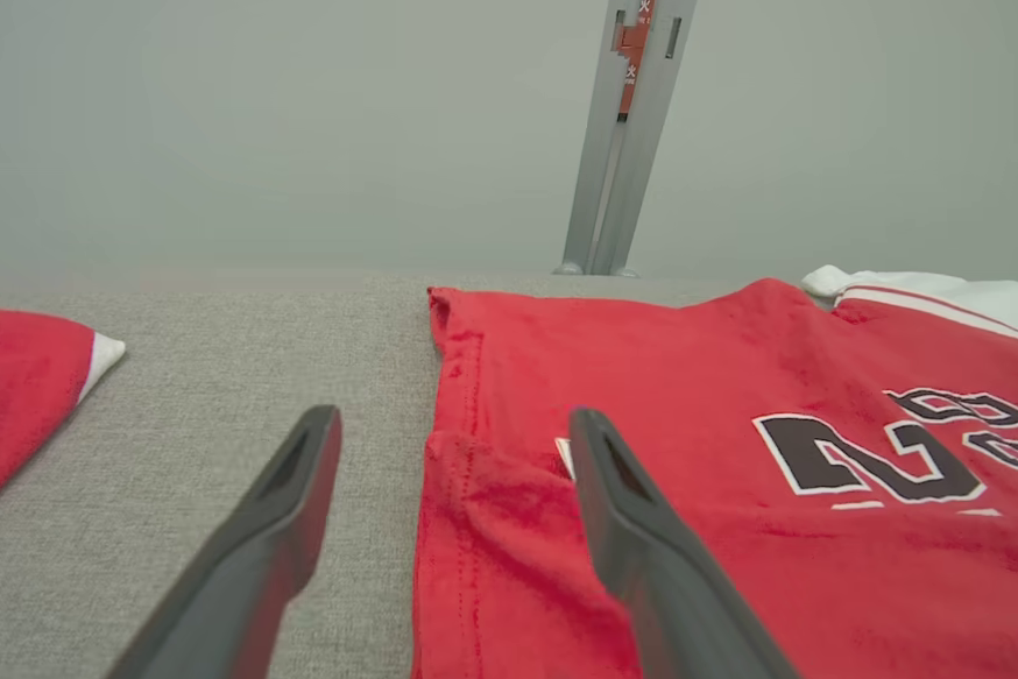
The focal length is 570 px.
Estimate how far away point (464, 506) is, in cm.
17.2
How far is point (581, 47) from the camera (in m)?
0.547
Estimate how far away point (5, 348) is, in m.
0.235
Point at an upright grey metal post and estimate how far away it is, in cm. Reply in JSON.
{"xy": [623, 135], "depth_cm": 59.5}
